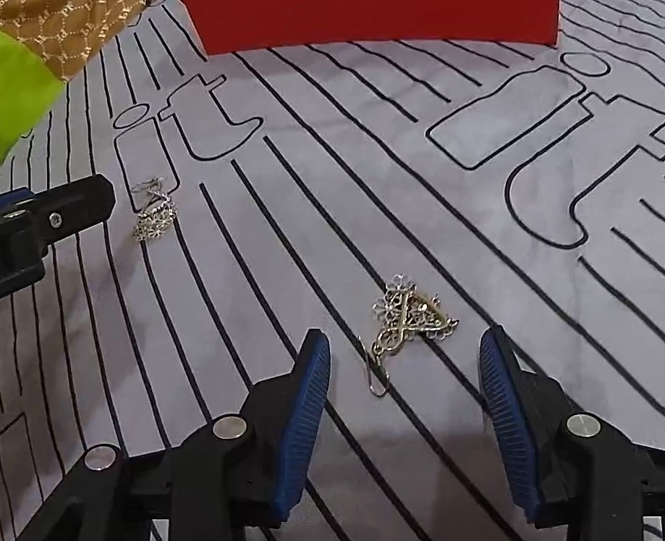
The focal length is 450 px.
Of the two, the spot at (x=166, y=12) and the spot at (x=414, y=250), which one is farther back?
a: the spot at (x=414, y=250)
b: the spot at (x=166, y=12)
b: the spot at (x=166, y=12)
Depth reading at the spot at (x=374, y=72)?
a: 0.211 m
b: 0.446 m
a: 0.211 m
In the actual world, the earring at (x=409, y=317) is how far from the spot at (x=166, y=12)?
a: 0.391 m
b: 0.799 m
a: 0.391 m
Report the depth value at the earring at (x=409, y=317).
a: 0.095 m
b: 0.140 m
b: 0.140 m
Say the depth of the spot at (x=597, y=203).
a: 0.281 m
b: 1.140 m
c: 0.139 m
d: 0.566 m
c: 0.139 m
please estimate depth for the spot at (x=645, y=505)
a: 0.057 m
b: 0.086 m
a: 0.057 m
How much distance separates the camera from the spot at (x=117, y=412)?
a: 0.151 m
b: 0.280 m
a: 0.151 m
